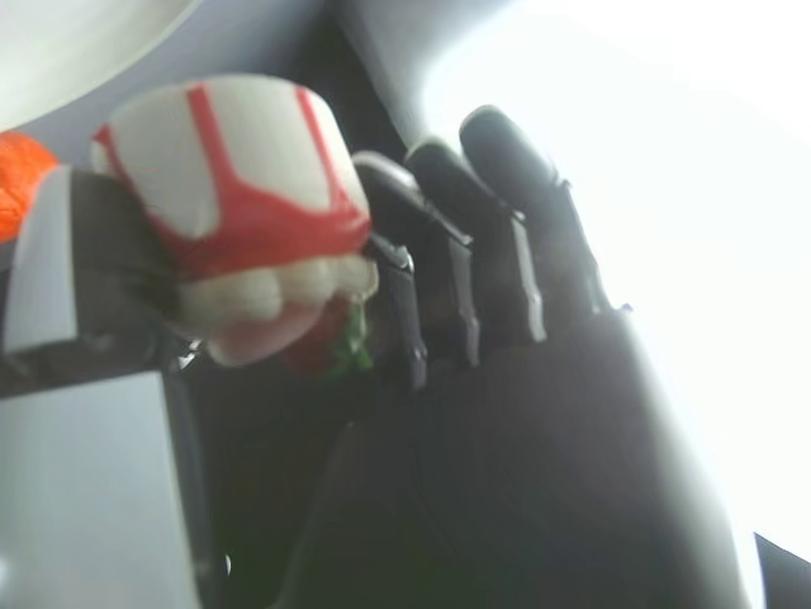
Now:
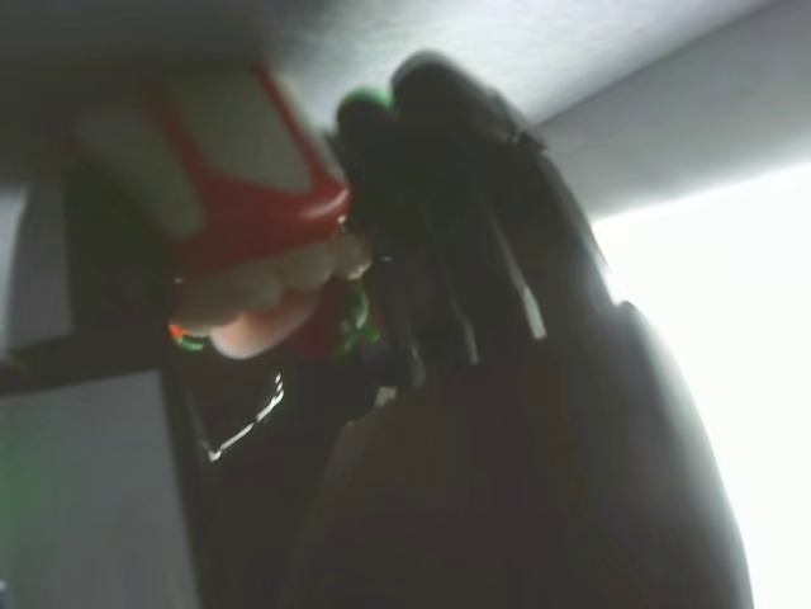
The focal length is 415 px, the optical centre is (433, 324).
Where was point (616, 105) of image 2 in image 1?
out of view
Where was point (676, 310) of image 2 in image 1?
[766, 29]
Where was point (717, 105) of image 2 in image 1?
out of view
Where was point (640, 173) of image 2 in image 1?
out of view
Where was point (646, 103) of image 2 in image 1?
out of view
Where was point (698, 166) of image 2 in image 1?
out of view
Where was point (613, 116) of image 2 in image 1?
out of view
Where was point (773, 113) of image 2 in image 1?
out of view
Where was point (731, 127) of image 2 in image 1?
out of view
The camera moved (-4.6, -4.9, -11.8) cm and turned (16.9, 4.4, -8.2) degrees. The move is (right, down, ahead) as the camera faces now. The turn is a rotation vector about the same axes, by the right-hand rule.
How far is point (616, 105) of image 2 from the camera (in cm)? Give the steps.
Match in image 1: out of view, so can't triangulate
Depth by eye ≈ 35.6 cm
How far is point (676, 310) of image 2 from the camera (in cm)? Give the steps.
Match in image 1: (766, 29)
Lens distortion: too large to triangulate
Depth by eye ≈ 38.3 cm
